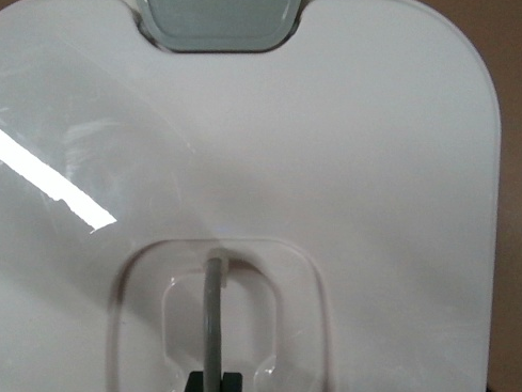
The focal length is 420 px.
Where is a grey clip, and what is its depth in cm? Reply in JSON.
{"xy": [186, 21], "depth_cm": 15.7}
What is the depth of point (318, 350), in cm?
17.8
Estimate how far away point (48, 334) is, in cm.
17.4
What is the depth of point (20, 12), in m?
0.159
